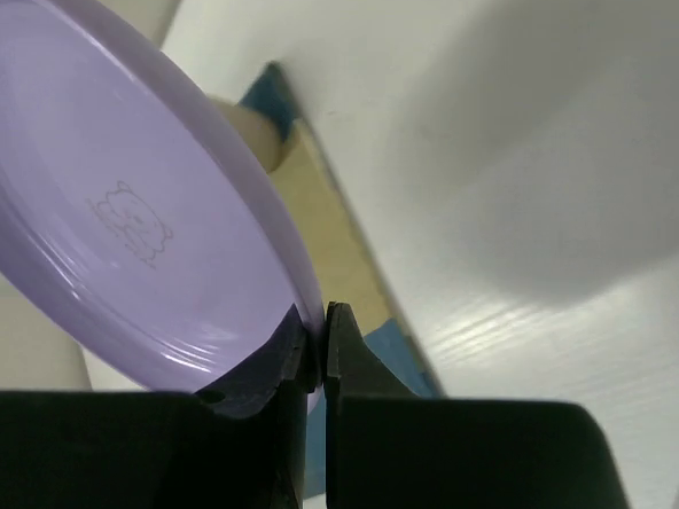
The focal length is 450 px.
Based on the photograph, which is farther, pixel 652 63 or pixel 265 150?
pixel 265 150

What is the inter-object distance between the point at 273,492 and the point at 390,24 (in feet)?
1.092

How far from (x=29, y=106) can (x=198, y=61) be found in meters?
0.397

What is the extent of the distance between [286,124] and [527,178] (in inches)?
8.99

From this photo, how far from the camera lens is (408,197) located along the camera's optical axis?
1.068ft

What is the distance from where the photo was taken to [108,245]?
194 millimetres

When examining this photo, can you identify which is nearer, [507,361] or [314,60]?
[507,361]

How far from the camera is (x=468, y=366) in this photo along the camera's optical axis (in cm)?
30.4

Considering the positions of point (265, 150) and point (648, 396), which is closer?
point (648, 396)

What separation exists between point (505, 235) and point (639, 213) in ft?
0.236

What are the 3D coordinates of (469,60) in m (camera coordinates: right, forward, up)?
(0.083, 0.285, 0.124)

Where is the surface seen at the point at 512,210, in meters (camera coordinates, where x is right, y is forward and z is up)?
(0.105, 0.274, 0.027)

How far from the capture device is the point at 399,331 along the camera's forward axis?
0.341 m

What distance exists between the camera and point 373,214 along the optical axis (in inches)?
13.79

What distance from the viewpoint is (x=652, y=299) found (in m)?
0.228

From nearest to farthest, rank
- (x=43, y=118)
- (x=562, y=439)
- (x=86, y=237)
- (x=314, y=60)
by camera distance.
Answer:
(x=562, y=439) → (x=43, y=118) → (x=86, y=237) → (x=314, y=60)

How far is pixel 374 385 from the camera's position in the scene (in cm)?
8.0

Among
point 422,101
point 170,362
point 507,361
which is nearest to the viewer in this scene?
point 170,362

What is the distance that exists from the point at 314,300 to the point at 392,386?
0.044m

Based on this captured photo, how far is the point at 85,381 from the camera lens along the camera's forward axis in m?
0.912

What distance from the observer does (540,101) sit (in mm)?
257

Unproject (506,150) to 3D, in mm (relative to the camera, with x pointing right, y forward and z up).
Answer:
(102, 274, 63)

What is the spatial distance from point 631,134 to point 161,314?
250 millimetres
